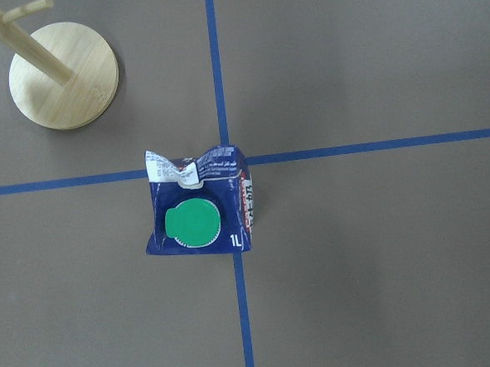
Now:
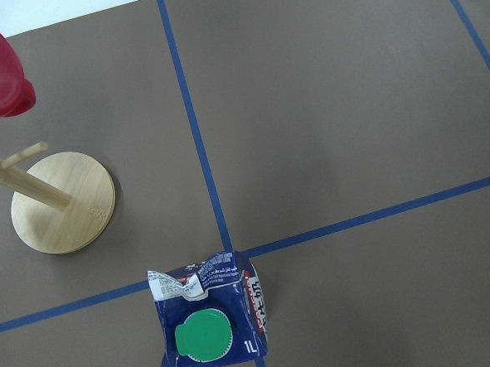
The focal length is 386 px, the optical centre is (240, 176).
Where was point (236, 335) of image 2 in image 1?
[224, 228]
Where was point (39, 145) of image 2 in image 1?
[44, 0]
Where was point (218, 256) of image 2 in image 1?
[219, 149]
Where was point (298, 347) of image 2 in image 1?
[277, 255]
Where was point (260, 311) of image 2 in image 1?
[249, 212]
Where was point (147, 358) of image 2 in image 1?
[132, 241]
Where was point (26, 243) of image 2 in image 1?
[23, 113]
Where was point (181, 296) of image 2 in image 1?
[177, 183]
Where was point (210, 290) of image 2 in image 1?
[205, 181]
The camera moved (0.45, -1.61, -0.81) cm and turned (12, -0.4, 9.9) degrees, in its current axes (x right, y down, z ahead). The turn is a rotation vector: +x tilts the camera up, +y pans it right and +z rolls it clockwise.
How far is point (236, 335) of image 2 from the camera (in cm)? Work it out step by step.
Same point in image 1: (224, 228)
Lens distortion: small
With the camera's turn undone = (224, 228) rotated by (-12, 0.4, -9.9) degrees = (243, 315)
Shift in y = 315 - 335 = -20 px
Pixels from centre = 315 - 176 = 139 px
Depth = (focal length * move down - pixels from centre * move ahead) / shift = (386 * (-1.61) - 139 * (-0.81)) / (-20) = (-621.46 - (-112.59)) / (-20) = -508.87 / (-20) = 25.4 cm
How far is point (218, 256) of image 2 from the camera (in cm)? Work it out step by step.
Same point in image 1: (219, 149)
Lens distortion: small
With the camera's turn undone = (219, 149) rotated by (-12, 0.4, -9.9) degrees = (224, 234)
Shift in y = 234 - 256 = -22 px
Pixels from centre = 234 - 176 = 58 px
Depth = (focal length * move down - pixels from centre * move ahead) / shift = (386 * (-1.61) - 58 * (-0.81)) / (-22) = (-621.46 - (-46.98)) / (-22) = -574.48 / (-22) = 26.1 cm
